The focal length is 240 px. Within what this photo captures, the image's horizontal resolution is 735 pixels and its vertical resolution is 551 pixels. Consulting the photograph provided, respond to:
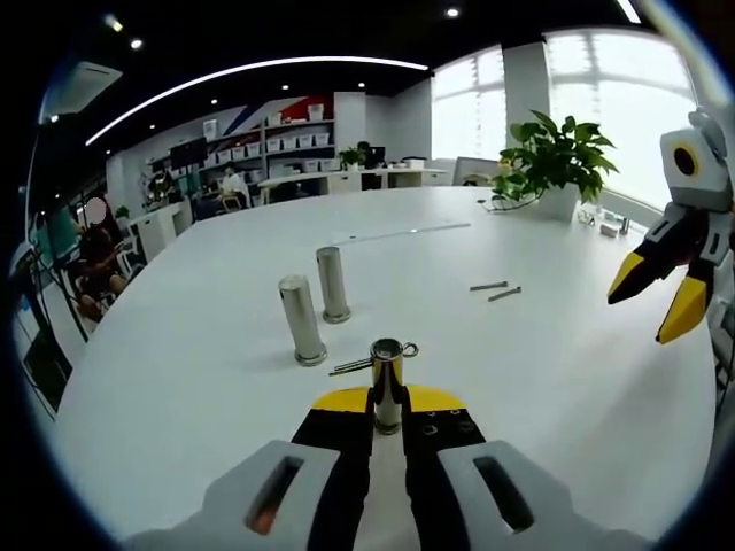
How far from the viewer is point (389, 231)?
445mm

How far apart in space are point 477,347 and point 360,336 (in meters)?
0.096

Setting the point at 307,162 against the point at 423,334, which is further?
the point at 307,162

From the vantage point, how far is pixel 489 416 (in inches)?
4.82

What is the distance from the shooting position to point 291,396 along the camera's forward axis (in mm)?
140

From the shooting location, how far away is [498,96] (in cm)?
220.6

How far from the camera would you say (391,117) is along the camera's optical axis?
15.744ft

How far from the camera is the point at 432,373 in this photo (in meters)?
0.158

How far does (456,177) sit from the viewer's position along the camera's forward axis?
1.867m

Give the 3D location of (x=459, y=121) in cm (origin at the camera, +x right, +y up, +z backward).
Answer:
(119.1, 243.7, -303.5)

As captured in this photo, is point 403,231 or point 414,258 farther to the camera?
point 403,231

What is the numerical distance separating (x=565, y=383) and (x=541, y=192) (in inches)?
25.94

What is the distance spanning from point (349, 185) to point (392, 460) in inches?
113.88

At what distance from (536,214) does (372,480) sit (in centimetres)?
81.1

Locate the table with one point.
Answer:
(173, 392)

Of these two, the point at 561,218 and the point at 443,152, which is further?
the point at 443,152

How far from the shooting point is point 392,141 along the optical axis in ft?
16.472

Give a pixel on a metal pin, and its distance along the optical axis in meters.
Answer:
(387,370), 0.096 meters

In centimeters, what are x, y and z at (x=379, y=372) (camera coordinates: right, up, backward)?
(-0.1, -3.9, -9.7)
